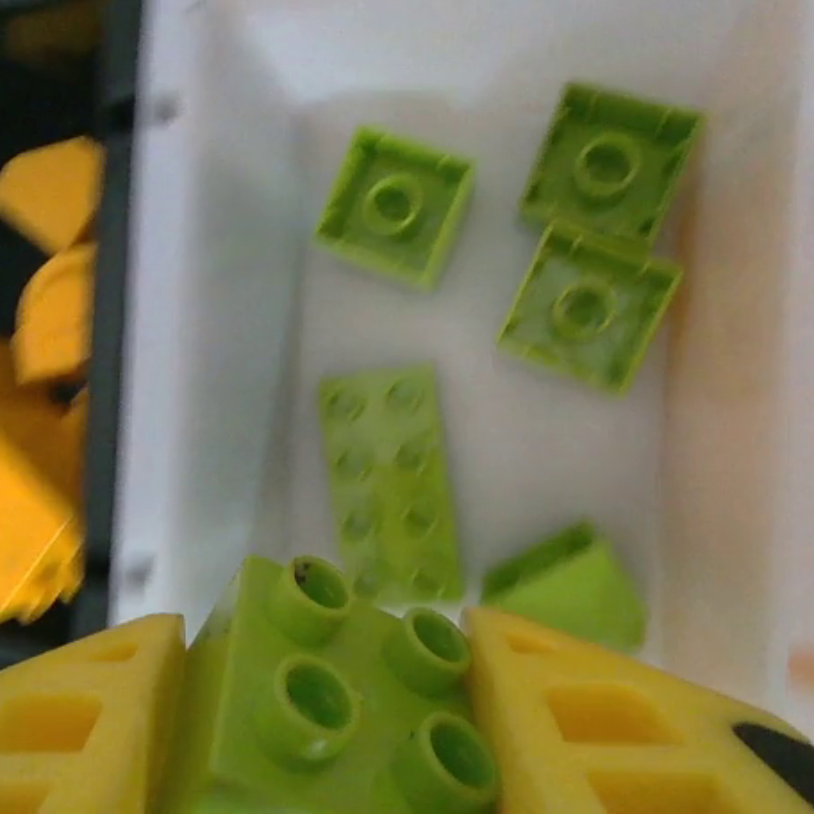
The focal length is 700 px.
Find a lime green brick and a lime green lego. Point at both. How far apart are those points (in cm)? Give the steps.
Lime green brick: at (384, 448), depth ≈ 18.7 cm
Lime green lego: at (400, 193), depth ≈ 17.6 cm
Difference in the image plane ≈ 6.5 cm
Depth difference = 18.7 - 17.6 = 1.1 cm
Distance = √(difference in the image plane² + depth difference²) = √(6.5² + 1.1²) = 6.6 cm
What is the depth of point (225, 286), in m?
0.15
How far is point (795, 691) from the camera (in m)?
0.10
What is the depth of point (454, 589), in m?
0.18
